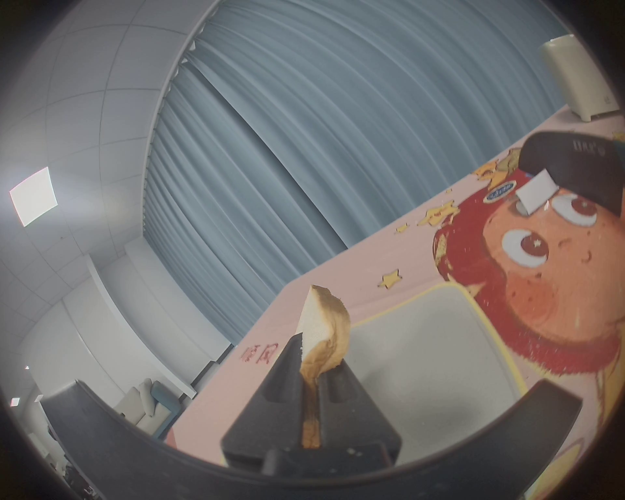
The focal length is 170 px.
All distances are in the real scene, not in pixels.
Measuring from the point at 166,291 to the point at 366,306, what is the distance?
3.611 m

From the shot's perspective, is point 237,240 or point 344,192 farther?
point 237,240

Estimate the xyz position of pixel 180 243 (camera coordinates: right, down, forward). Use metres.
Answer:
(-1.718, -0.078, 1.868)

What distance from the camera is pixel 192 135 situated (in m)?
1.052

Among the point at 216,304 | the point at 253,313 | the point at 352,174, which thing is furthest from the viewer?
the point at 216,304

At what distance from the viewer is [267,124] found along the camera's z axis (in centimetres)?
84.0

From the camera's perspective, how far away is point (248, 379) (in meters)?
0.226

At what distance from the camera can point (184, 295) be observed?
8.660 ft

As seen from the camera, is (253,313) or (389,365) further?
(253,313)

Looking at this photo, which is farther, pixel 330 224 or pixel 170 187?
pixel 170 187

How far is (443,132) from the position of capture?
0.555 meters

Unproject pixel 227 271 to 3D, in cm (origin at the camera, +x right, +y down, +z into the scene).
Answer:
(-88.4, 22.4, 164.9)

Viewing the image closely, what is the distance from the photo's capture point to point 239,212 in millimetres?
1232

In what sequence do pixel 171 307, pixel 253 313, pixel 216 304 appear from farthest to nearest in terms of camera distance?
pixel 171 307, pixel 216 304, pixel 253 313

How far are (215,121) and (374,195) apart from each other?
3.955 ft

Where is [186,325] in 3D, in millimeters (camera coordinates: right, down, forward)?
(-2264, 1375, 2473)

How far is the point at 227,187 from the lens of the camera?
1150 millimetres

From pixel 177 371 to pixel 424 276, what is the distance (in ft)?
12.841

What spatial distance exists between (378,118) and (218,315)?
3002mm

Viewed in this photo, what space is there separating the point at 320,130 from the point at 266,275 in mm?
1167

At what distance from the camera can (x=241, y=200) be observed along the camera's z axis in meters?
1.156

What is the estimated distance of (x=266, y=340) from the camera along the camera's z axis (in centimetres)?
31.9

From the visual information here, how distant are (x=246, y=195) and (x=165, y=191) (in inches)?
52.73
